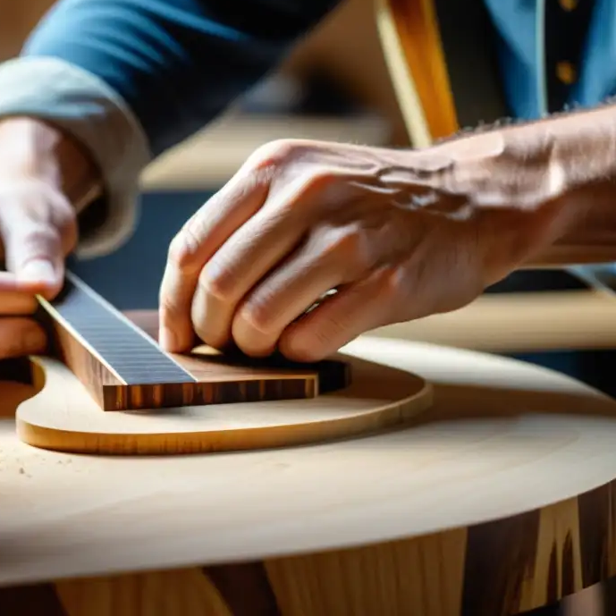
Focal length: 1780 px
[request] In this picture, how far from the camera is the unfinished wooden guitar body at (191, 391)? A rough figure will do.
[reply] The unfinished wooden guitar body at (191, 391) sits about 69 cm away.
